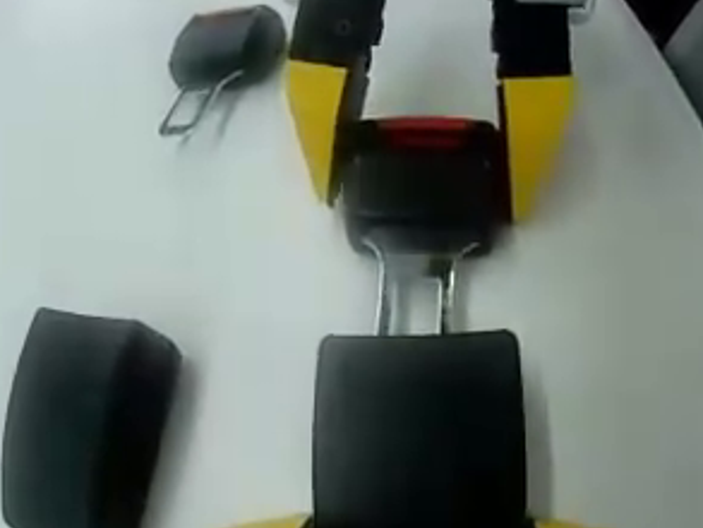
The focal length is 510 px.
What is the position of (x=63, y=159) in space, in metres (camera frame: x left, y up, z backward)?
(0.152, 0.054, -0.232)

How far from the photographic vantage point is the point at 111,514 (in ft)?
0.40

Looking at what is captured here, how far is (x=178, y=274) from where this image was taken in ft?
0.58

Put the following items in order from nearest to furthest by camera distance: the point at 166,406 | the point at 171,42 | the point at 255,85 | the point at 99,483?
the point at 99,483 < the point at 166,406 < the point at 255,85 < the point at 171,42

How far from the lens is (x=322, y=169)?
16.7 centimetres

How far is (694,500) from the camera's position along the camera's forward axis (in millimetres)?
106

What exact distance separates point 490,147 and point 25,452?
0.570 feet

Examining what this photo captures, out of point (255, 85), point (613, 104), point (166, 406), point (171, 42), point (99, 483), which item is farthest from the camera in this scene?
point (171, 42)

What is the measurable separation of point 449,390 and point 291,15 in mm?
232

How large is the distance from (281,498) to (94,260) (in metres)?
0.12

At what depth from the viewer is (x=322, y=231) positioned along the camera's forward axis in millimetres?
175

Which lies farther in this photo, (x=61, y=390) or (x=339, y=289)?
(x=339, y=289)

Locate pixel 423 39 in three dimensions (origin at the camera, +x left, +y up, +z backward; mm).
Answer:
(-33, 109, -227)

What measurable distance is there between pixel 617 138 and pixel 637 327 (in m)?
0.08

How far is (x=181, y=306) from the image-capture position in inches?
6.68

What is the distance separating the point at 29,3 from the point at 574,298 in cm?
57.8

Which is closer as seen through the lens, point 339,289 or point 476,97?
point 339,289

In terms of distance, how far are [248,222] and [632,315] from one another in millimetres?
135

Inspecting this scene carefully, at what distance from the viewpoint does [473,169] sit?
0.490ft

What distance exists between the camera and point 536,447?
12.5 cm

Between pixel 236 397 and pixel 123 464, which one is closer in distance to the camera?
pixel 123 464

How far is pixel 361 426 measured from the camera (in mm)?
115

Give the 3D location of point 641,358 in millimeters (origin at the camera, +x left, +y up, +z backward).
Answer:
(-85, -28, -131)
